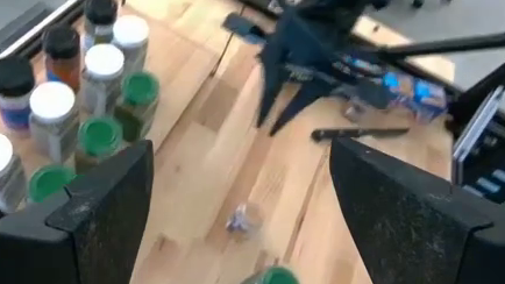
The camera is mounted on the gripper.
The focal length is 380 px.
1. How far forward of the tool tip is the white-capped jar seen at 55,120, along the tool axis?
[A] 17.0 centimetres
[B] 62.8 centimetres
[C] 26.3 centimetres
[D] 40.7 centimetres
C
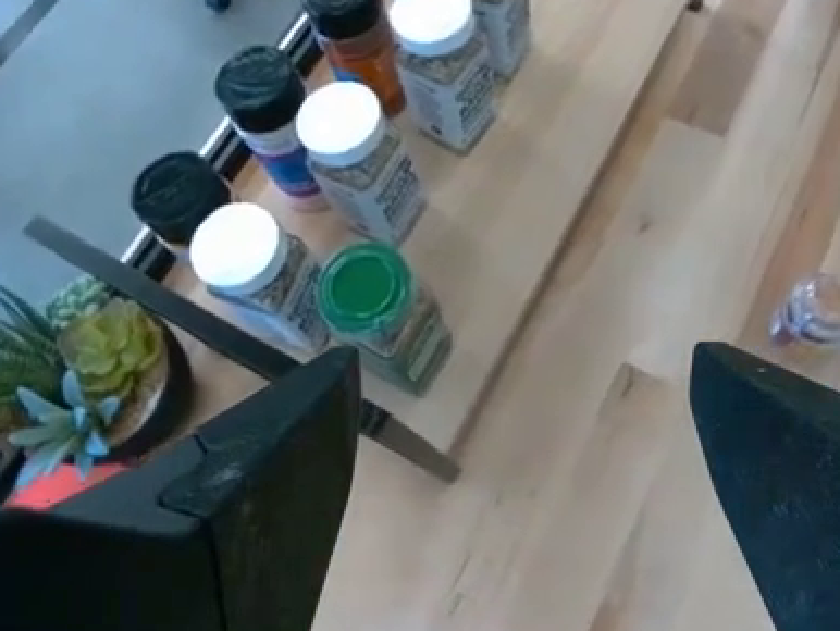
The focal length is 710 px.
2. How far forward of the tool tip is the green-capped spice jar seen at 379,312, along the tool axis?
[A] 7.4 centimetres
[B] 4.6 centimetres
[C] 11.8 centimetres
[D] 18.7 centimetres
D
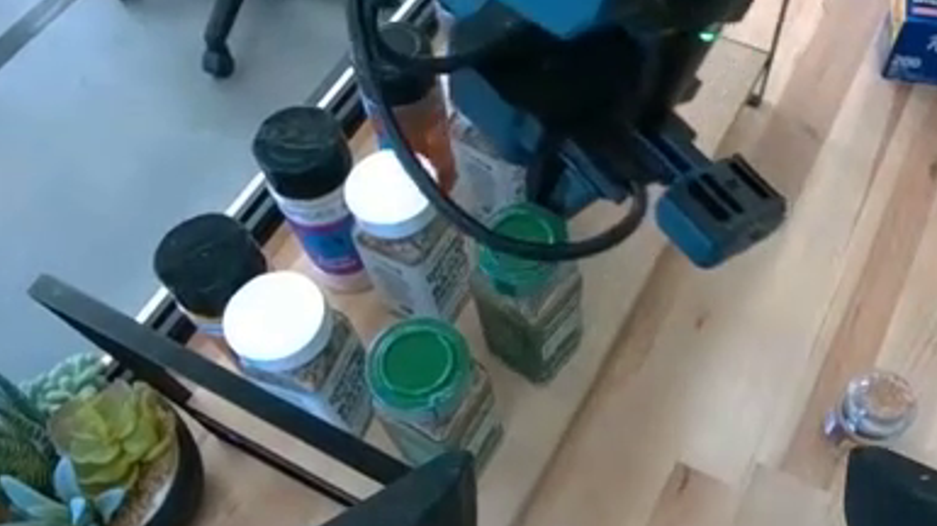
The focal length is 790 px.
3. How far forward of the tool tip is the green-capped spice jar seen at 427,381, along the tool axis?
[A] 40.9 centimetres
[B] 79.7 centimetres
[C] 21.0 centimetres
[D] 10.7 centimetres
C
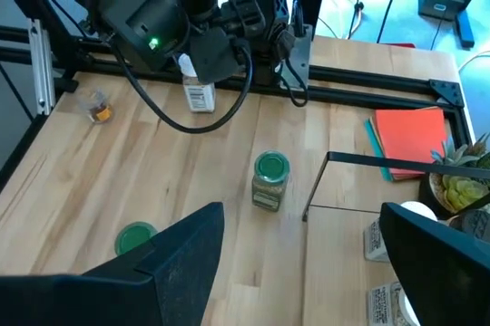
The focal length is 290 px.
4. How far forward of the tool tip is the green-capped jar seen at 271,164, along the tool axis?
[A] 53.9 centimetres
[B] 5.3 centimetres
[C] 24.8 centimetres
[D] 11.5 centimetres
C
